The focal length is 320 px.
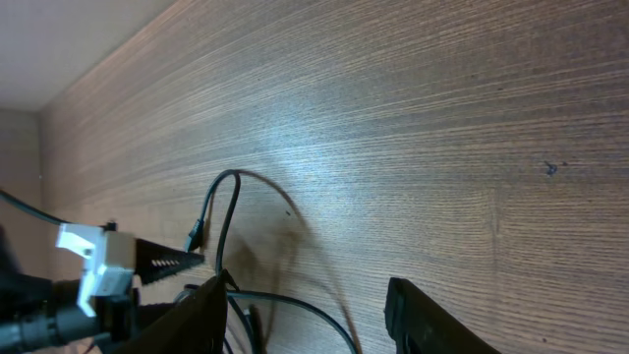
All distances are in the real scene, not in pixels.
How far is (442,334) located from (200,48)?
1.425 ft

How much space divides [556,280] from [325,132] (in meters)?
0.200

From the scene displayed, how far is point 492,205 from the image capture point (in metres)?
0.214

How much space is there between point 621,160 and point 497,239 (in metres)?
0.079

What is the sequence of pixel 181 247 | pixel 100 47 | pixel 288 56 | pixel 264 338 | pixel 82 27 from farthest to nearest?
pixel 100 47, pixel 82 27, pixel 181 247, pixel 264 338, pixel 288 56

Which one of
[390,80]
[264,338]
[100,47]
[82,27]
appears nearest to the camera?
[390,80]

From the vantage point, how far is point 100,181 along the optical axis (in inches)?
24.66

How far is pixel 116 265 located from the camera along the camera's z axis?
0.259 meters

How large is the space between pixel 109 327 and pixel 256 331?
14.9cm

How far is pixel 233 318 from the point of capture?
0.386 metres

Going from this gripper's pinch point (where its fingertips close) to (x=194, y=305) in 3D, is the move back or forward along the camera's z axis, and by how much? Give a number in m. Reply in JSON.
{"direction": "back", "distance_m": 0.022}

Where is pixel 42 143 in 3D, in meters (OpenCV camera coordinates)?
(-0.735, -0.091, 0.864)

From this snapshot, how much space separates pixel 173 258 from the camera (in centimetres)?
35.1

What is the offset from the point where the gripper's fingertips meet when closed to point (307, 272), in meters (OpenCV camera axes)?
(-0.004, 0.060, 0.219)

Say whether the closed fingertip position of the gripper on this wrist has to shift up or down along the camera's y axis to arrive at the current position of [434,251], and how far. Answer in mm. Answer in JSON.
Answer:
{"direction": "down", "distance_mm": 21}

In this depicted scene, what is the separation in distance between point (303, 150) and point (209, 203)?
0.540ft

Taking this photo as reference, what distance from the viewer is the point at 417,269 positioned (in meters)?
0.247

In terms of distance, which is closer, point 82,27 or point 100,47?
point 82,27

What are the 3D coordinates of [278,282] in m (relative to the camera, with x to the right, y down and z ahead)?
(-0.035, 0.113, 0.338)

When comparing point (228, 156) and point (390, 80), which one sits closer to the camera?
point (390, 80)

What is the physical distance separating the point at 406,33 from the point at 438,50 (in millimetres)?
30

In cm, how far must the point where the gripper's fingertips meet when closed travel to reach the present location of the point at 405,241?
17.5

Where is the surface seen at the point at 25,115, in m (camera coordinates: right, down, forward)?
(-0.788, -0.168, 0.869)

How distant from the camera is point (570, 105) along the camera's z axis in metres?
0.187

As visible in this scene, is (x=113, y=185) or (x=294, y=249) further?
(x=113, y=185)

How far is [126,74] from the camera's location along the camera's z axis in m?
0.541

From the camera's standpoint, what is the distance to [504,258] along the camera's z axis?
0.690ft
